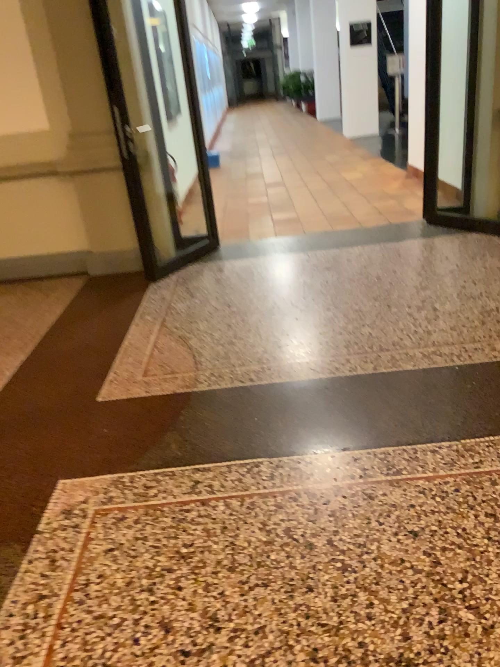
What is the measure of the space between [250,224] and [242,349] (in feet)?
7.77

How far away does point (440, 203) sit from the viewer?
4.66 meters

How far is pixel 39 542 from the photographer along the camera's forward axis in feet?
5.82

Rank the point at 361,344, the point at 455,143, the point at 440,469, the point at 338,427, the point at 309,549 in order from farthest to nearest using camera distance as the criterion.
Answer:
1. the point at 455,143
2. the point at 361,344
3. the point at 338,427
4. the point at 440,469
5. the point at 309,549

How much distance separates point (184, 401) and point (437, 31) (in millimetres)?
3470

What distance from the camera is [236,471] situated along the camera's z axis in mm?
1987

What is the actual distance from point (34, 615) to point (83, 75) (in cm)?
357

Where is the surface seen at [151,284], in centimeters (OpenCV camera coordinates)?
(-70, -30, 395)

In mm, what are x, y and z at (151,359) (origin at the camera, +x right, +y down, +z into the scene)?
(-508, 173, 2867)

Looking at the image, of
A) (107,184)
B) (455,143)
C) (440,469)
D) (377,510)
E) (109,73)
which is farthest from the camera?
(455,143)

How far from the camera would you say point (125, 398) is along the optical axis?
2.54 m

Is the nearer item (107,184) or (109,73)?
(109,73)

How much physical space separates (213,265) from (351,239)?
3.67ft

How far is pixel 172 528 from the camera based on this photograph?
5.79 feet

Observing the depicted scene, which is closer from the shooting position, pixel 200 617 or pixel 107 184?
pixel 200 617

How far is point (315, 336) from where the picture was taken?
2.91 m

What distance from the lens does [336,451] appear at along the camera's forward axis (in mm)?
2031

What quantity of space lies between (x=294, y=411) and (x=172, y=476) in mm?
580

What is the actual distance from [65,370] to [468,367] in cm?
198

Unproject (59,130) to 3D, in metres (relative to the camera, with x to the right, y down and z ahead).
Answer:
(-1.41, -1.46, 4.11)

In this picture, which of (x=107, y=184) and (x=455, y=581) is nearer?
(x=455, y=581)

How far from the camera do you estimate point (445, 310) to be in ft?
9.94

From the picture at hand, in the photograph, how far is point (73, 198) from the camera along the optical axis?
14.1 ft
